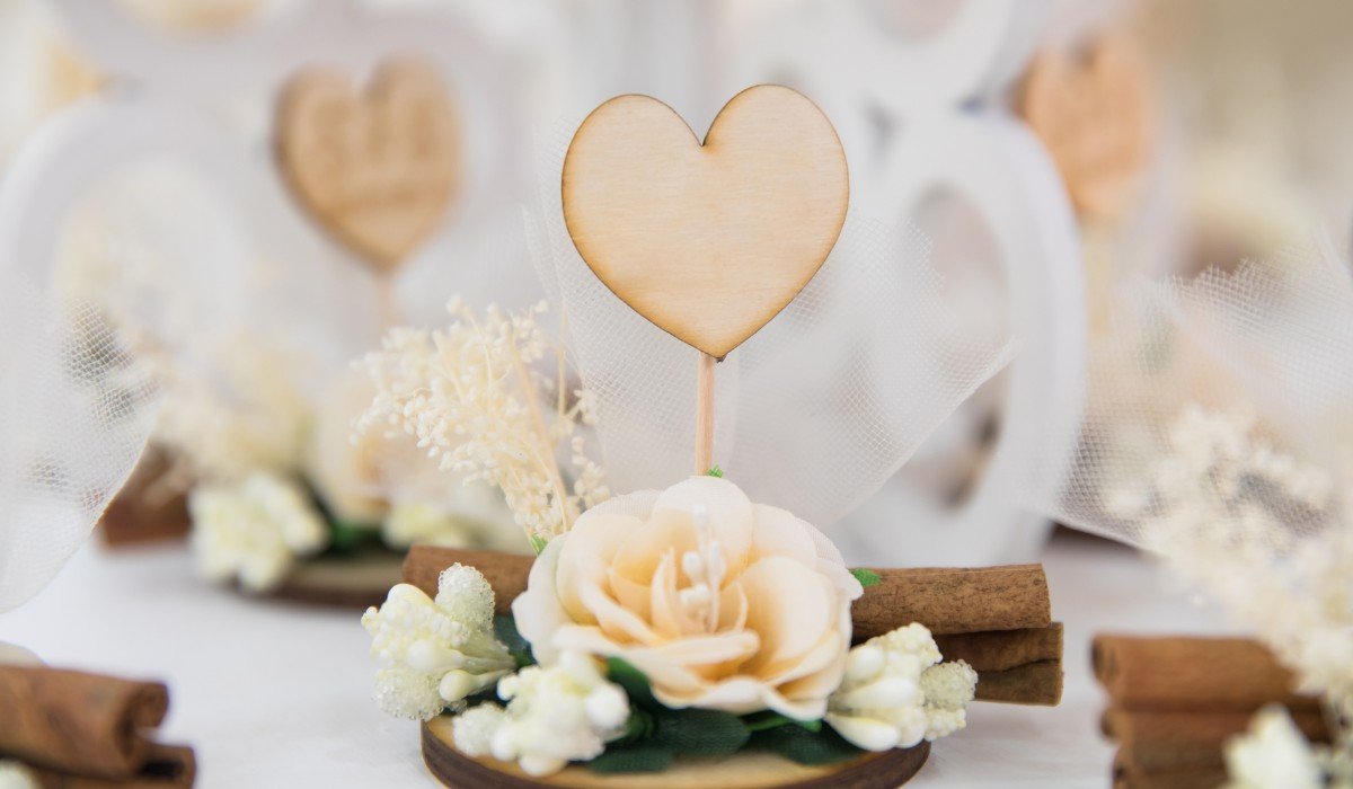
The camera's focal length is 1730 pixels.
Input: How long is the bundle of cinnamon sticks at x=913, y=594 physically, in m?
Output: about 0.08m
Input: Does the wooden disc at x=344, y=579 or the heart-shaped wooden topper at x=706, y=210 sit farther from the camera?
Output: the wooden disc
Input: Measure the dried flower sprig at x=492, y=410 to the bundle of cinnamon sticks at x=913, y=594, straight line. (Unit: m)
Output: about 0.06m
Input: Edge to edge, how wide is the dried flower sprig at x=492, y=410, in m?
Output: about 0.02m
Input: Quick check: width of the heart-shaped wooden topper at x=706, y=210, in m?
Output: about 0.03m
